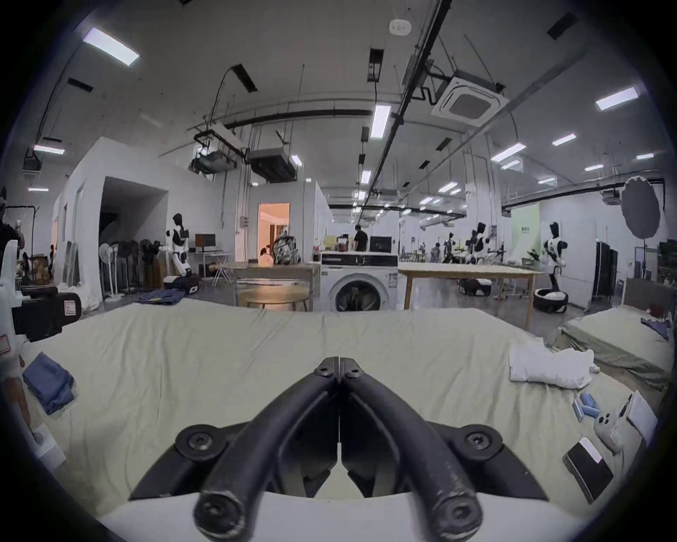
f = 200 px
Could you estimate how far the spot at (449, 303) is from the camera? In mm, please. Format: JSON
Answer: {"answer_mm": 3381}
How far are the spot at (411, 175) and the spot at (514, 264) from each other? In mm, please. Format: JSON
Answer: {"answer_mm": 5619}
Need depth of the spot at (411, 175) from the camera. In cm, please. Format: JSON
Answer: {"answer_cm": 736.4}
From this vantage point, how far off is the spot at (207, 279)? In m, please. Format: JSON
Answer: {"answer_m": 4.684}
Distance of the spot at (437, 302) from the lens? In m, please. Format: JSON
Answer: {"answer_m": 3.501}
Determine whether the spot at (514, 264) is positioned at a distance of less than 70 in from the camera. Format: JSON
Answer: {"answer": false}
